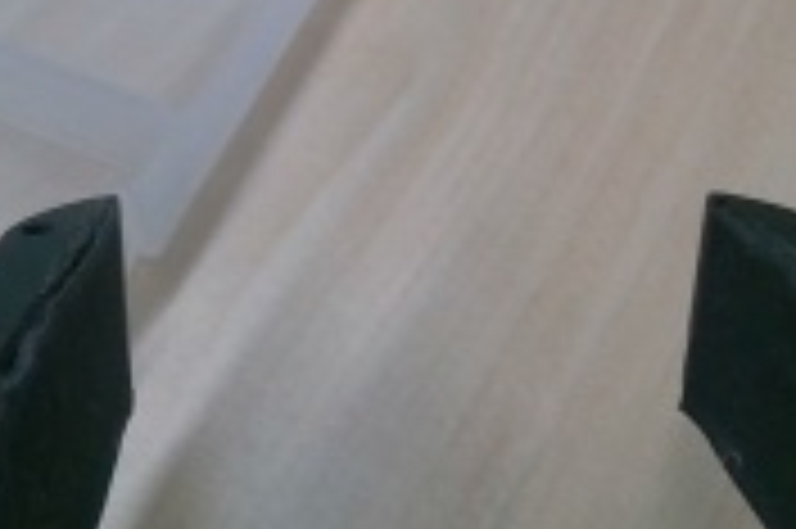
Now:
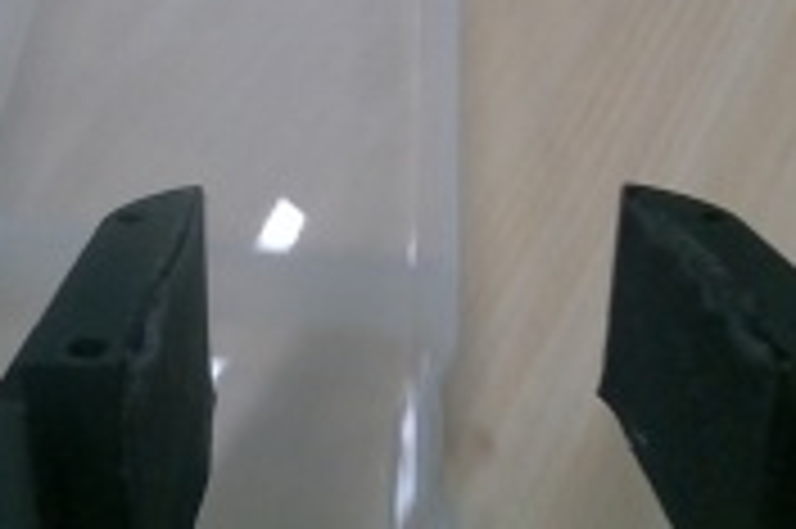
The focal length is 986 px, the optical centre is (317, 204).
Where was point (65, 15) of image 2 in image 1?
[175, 242]
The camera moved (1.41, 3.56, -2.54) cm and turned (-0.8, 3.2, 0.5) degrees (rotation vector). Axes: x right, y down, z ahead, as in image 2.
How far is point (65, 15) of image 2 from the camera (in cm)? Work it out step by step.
In image 1: (175, 242)
Lens distortion: small
With the camera's turn undone = (175, 242) rotated by (0.8, -3.2, -0.5) degrees = (119, 230)
Parallax in y = 230 - 15 = 215 px
Pixels from centre = 230 - 204 = 26 px
Depth = (focal length * move down - pixels from centre * move ahead) / parallax = (986 * 3.56 - 26 * (-2.54)) / 215 = (3510.16 - (-66.04)) / 215 = 3576.2 / 215 = 16.6 cm
